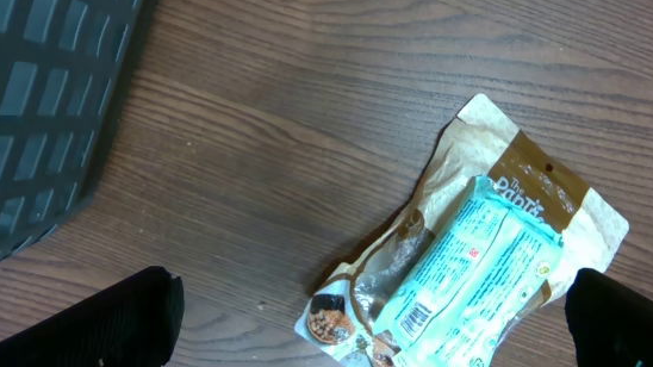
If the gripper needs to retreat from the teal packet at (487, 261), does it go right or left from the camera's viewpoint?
left
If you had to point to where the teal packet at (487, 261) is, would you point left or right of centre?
right
